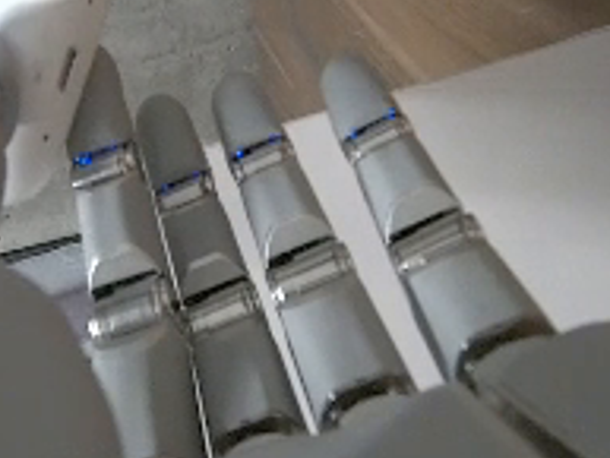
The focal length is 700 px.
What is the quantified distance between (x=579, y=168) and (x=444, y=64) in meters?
0.188

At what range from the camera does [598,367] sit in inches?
3.09

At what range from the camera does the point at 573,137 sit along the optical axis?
0.806ft

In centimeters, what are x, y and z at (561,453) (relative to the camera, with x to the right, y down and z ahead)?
(2.3, 2.0, 7.2)

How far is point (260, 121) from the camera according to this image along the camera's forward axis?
0.148m

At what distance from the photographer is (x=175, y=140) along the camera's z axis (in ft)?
0.501

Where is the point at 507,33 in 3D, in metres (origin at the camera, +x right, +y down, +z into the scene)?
(0.087, -0.081, 0.347)

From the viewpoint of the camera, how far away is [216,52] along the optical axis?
975 mm

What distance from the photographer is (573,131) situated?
0.246 m

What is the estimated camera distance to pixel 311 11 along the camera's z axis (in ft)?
2.203

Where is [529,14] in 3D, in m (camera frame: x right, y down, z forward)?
(0.091, -0.083, 0.328)

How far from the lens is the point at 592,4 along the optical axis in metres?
0.286

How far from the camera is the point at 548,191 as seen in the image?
0.799 feet
